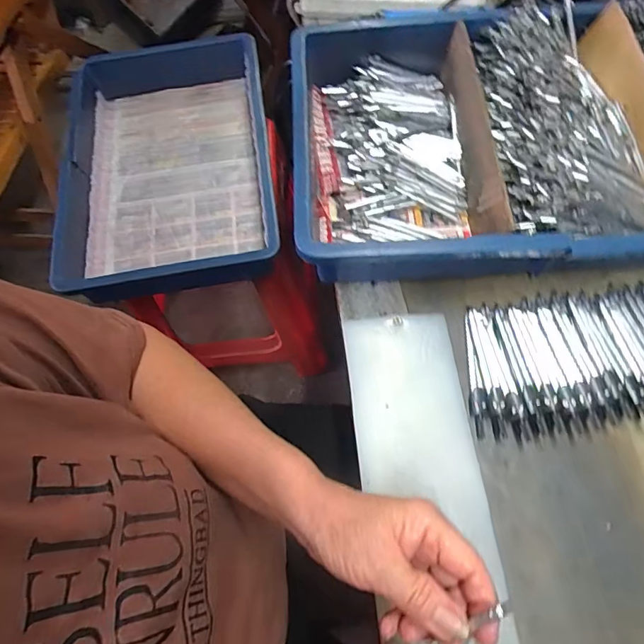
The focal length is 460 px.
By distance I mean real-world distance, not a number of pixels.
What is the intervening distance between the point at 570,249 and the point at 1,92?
1.139 meters

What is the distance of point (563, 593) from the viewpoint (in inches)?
13.18

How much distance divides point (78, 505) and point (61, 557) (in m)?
0.022

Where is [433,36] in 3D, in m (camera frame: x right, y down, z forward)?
(0.120, -0.306, 0.495)

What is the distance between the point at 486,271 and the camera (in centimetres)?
42.2

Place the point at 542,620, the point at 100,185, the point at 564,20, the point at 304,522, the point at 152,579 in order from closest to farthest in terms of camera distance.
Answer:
the point at 152,579 → the point at 304,522 → the point at 542,620 → the point at 564,20 → the point at 100,185

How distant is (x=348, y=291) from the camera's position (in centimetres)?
44.0

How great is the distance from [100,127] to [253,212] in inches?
11.39

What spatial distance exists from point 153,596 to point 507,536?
0.253 meters

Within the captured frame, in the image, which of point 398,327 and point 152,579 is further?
point 398,327

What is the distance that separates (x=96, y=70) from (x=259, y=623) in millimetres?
787

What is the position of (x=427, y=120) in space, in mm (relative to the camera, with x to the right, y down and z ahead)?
(110, -210, 482)

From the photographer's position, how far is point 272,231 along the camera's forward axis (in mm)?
580

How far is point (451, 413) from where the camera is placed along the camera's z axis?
0.375m

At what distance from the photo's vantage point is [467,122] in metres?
0.456

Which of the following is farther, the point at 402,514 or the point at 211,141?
the point at 211,141

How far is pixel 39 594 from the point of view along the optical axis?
0.628ft

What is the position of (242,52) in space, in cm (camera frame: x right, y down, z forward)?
(-12.2, -41.2, 70.5)

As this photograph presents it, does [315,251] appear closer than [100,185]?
Yes

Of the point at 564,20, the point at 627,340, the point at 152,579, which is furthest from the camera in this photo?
the point at 564,20

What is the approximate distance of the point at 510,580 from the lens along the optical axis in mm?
336

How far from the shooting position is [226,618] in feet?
0.972

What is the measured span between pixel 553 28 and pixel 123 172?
582 millimetres
